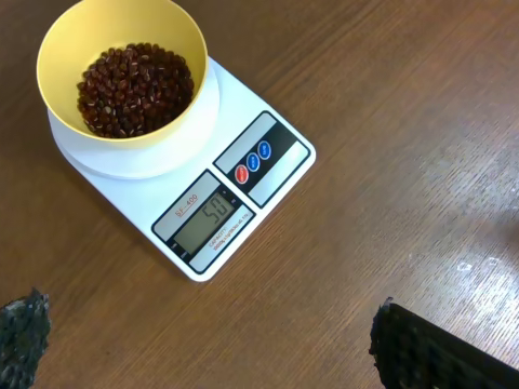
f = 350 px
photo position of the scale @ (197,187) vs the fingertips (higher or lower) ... higher
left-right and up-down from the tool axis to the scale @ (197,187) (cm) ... left 1.5 and down 4.9
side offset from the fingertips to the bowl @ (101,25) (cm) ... left 9.0
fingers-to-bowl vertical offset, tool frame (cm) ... up 7.2
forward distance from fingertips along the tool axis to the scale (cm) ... 19.1
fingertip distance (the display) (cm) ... 19.3
